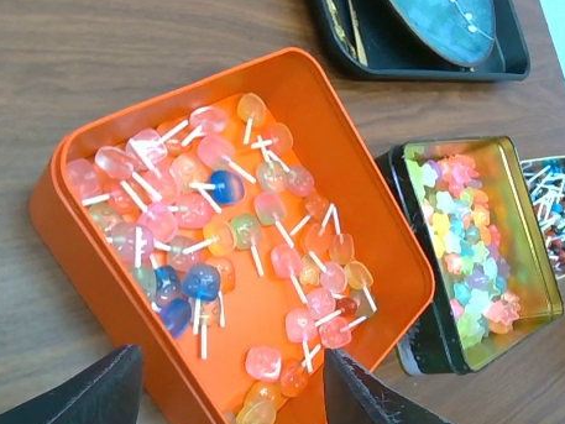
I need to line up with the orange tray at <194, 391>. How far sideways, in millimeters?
left by 20 mm
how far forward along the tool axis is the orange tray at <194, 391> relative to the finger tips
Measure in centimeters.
2.6 cm
